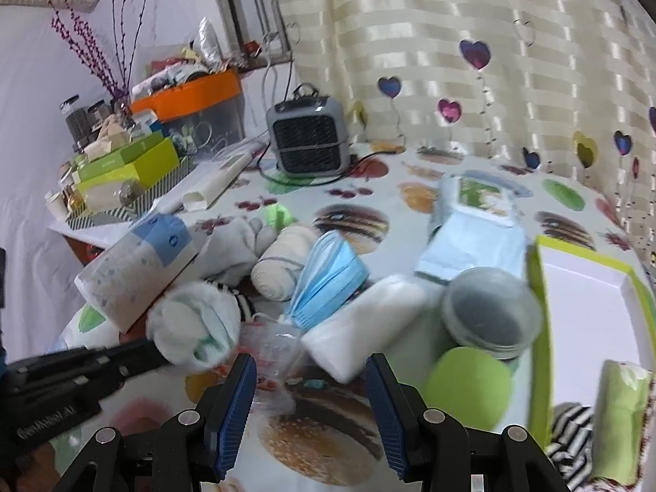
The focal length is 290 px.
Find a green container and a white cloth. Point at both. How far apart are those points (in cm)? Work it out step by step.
Green container: at (129, 152), depth ≈ 49.0 cm
White cloth: at (363, 328), depth ≈ 21.4 cm
Difference across the image ≈ 53.1 cm
Depth difference = 49.0 - 21.4 = 27.6 cm
Distance = sqrt(difference across the image^2 + depth difference^2) = sqrt(53.1^2 + 27.6^2) = 59.8 cm
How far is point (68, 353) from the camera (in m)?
0.14
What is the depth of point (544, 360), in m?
0.16
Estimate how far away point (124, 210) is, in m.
0.48
